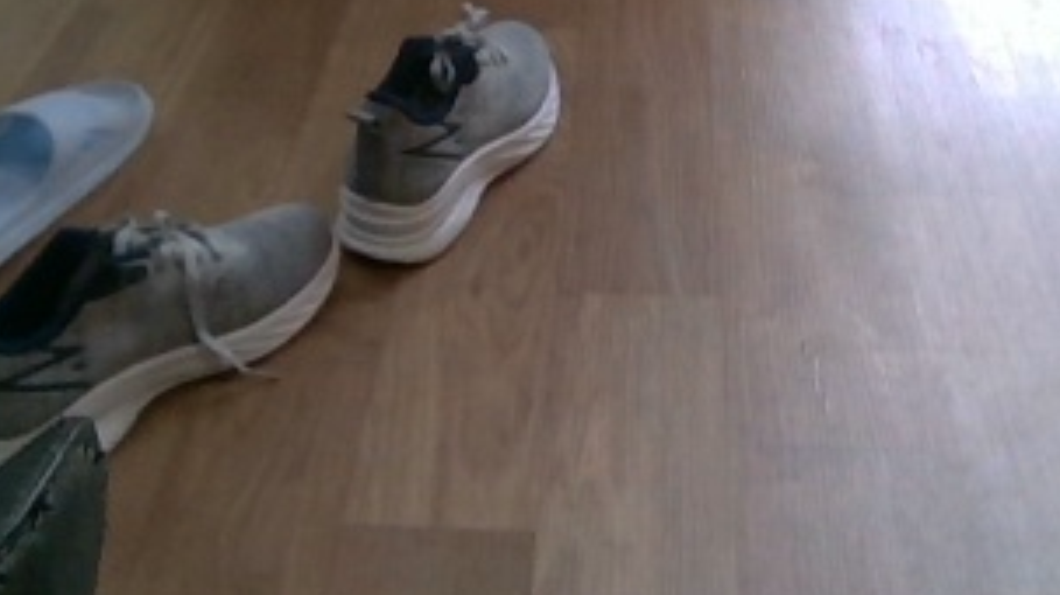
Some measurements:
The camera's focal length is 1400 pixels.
Which direction, right or left in the image, do you nudge the sneaker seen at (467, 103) to move it farther from the pale blue slide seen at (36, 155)?
right
Suppose a bug flipped the camera feed horizontally. Would the pale blue slide then show up to the right or left of the sneaker?
right
